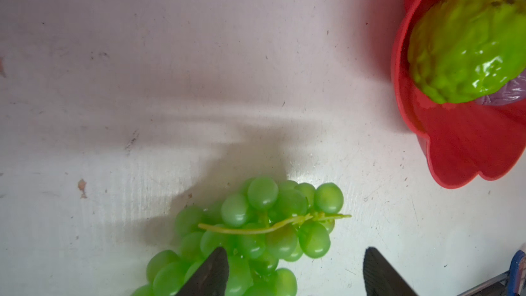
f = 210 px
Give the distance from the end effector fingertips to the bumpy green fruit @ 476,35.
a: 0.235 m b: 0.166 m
b
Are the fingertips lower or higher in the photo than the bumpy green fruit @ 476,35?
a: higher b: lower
b
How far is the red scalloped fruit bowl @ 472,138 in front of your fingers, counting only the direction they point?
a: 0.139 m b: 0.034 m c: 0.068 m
a
